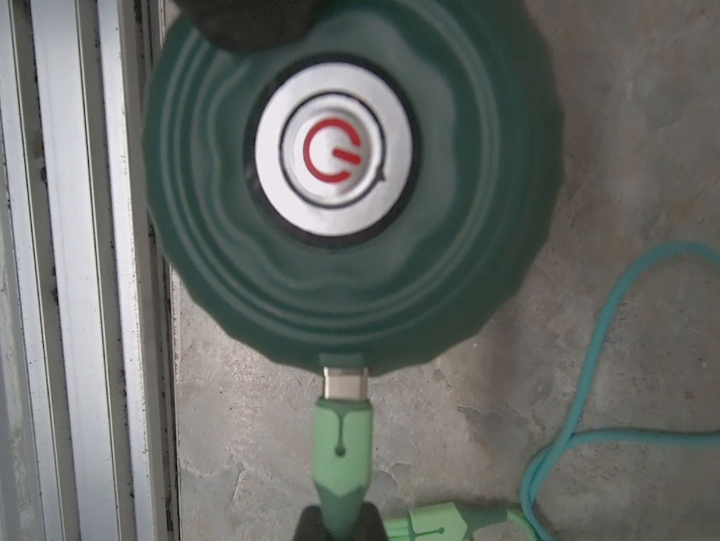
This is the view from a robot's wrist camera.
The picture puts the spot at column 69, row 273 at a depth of 0.206 metres.
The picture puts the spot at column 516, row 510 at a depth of 0.208 metres.
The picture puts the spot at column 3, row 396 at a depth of 0.216 metres.
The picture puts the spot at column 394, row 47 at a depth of 0.071 metres.
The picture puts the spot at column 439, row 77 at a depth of 0.071 metres.
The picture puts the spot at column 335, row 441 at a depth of 0.081 metres.
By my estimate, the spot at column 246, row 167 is 0.074 metres from the camera.
